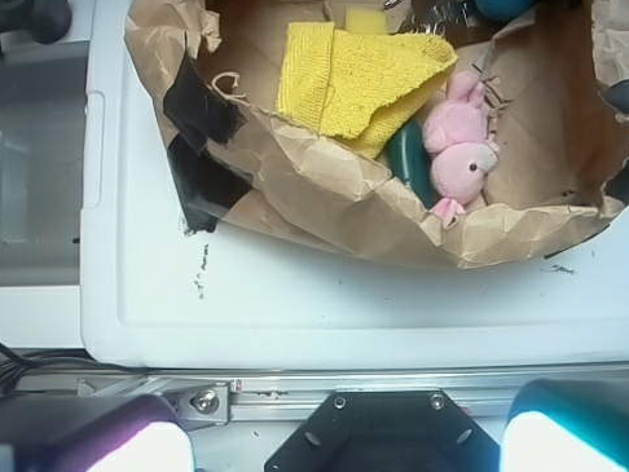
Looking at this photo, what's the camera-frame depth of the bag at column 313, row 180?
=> 17.8 cm
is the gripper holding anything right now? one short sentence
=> No, nothing is visible between the fingers at the bottom of the frame.
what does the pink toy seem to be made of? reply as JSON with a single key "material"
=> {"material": "plush fabric"}
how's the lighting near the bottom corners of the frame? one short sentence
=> It's blown out to bright white in both bottom corners, with purple and cyan tints around the glare.
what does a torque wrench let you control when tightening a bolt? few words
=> how much torque is applied
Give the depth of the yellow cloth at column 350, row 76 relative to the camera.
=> 25.2 cm
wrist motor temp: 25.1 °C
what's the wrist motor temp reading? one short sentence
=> The wrist motor is at 25.1 °C.
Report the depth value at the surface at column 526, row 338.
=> 26.4 cm
